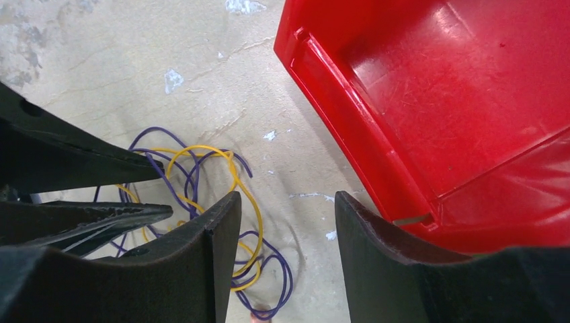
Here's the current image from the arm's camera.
[INFO] the spot at pixel <516, 89> observed depth: 5.5 inches
[INFO] the spot at pixel <293, 274> range from camera: 7.3 inches
[INFO] the spot at pixel <183, 202> range from camera: 8.2 inches
[INFO] the spot at pixel <290, 23> z distance from camera: 4.9 inches
[INFO] the spot at pixel <416, 73> depth from viewpoint: 6.0 inches
[INFO] the spot at pixel <49, 27> distance to camera: 9.7 inches
[INFO] camera range to the spot at pixel <265, 145>: 7.3 inches
[INFO] the spot at pixel <516, 89> → the spot at pixel <416, 73> length: 1.8 inches
